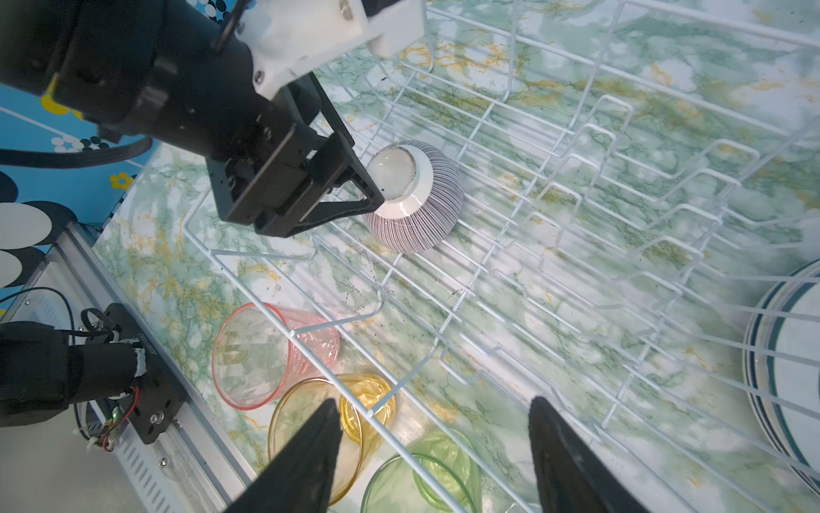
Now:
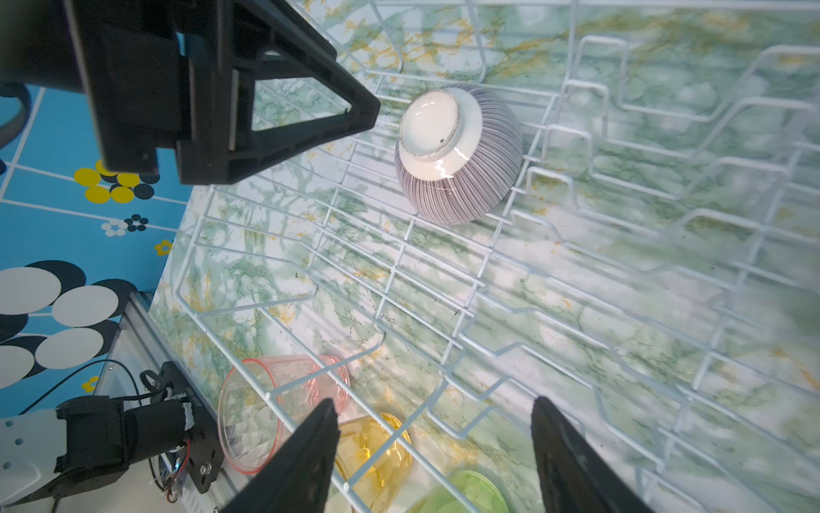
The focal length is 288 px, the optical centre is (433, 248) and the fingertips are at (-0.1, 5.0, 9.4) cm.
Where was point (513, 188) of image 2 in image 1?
[522, 197]
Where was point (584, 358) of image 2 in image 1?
[556, 341]
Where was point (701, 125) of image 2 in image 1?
[664, 181]
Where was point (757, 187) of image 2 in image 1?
[693, 234]
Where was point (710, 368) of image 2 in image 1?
[645, 357]
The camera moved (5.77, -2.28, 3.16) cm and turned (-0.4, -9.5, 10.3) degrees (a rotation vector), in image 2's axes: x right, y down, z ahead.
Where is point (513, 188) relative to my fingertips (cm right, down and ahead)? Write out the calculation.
Same point in image 1: (522, 197)
Lens distortion: small
Without the rotation = (522, 197) rotated by (0.4, 9.5, -10.3) degrees = (566, 171)
Disparity in x = 566 − 513 = 53 px
Pixels from centre = 566 − 433 = 133 px
Depth = (focal length × move right − pixels from centre × move ahead) ÷ disparity = (288 × 5.77 − 133 × 3.16) ÷ 53 = (1661.76 − 420.28) ÷ 53 = 1241.48 ÷ 53 = 23.4 cm
Right of the camera ≈ 6.6 cm
Down from the camera ≈ -4.6 cm
Offset = (right, down, depth) − fingertips = (6.6, -4.6, 23.4) − (-0.1, 5.0, 9.4) = (6.7, -9.6, 14.0) cm
If I closed now, would that point be between the fingertips? no
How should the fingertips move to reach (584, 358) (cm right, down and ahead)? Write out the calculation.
Same point in image 1: (556, 341)
Lens distortion: small
Without the rotation = (556, 341) rotated by (0.4, 9.5, -10.3) degrees = (633, 317)
Disparity in x = 633 − 584 = 49 px
Pixels from centre = 633 − 433 = 200 px
Depth = (focal length × move right − pixels from centre × move ahead) ÷ disparity = (288 × 5.77 − 200 × 3.16) ÷ 49 = (1661.76 − 632) ÷ 49 = 1029.76 ÷ 49 = 21.0 cm
Right of the camera ≈ 11.0 cm
Down from the camera ≈ 7.5 cm
Offset = (right, down, depth) − fingertips = (11.0, 7.5, 21.0) − (-0.1, 5.0, 9.4) = (11.1, 2.5, 11.6) cm
If I closed now, would that point be between the fingertips? no
